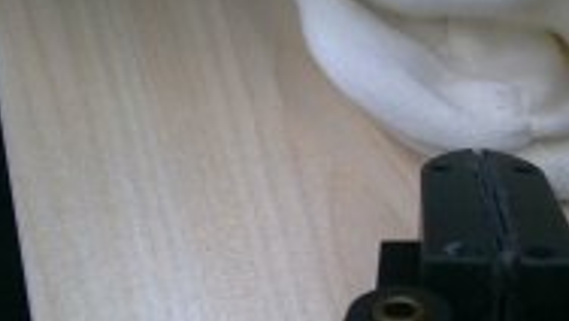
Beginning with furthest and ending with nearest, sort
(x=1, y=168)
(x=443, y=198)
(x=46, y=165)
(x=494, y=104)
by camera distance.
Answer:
(x=1, y=168) → (x=46, y=165) → (x=494, y=104) → (x=443, y=198)

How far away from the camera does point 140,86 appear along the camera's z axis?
170mm

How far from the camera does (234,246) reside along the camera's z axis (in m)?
0.14

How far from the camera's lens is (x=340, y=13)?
0.13 metres

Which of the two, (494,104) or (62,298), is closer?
(494,104)

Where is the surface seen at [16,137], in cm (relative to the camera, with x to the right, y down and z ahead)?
(-6.3, -0.5, 17.2)

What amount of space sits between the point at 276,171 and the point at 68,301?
5.0cm

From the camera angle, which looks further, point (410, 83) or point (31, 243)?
point (31, 243)

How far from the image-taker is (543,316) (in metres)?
0.06

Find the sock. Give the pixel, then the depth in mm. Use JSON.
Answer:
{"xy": [528, 49], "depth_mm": 121}

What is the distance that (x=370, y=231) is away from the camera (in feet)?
0.44

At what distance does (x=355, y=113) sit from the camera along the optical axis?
0.487 ft

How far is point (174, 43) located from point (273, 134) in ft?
0.13

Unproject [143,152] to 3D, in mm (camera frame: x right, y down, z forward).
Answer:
(-31, -2, 160)

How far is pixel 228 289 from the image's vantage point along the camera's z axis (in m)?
0.14

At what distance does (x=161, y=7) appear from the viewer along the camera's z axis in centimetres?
18.2

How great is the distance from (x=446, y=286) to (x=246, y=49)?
0.11m

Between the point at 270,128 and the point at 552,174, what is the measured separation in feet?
0.21
